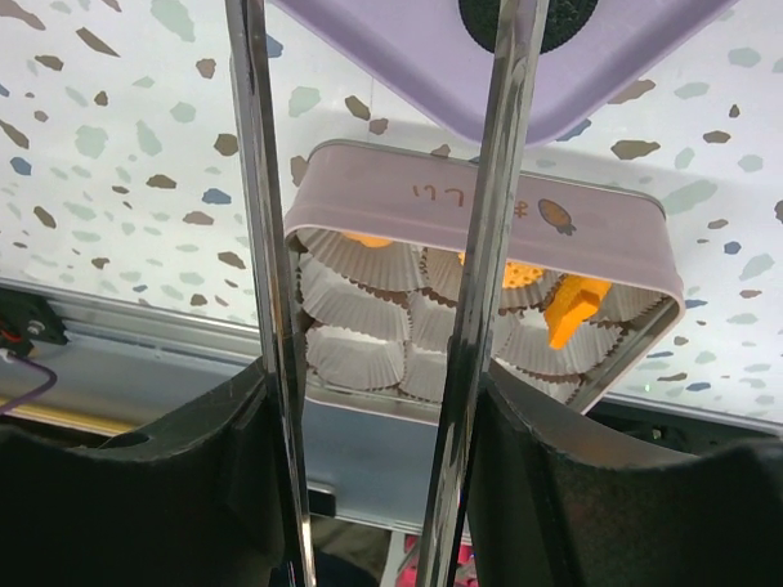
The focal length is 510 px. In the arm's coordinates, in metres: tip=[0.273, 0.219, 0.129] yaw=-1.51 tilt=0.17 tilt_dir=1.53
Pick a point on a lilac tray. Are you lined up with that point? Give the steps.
Lilac tray: at (392, 19)
Where the gripper would land: (424, 121)
Offset right in the image ≈ -0.014 m
Offset up in the image ≈ 0.046 m
Image right, in the arm's axes = (cos(yaw), sin(yaw)) = (cos(-1.51), sin(-1.51)) = (0.061, -0.998)
Image up, in the arm's axes = (-sin(yaw), cos(yaw)) = (0.998, 0.061)
Move = offset right × image right + offset up × image up = -0.014 × (0.061, -0.998) + 0.046 × (0.998, 0.061) = (0.045, 0.017) m
New position = tip + move = (0.273, 0.219) + (0.045, 0.017) = (0.318, 0.236) m
Distance to move = √(0.045² + 0.017²) = 0.048 m
Lined up (within 0.02 m)? 0.048 ≥ 0.02, so no
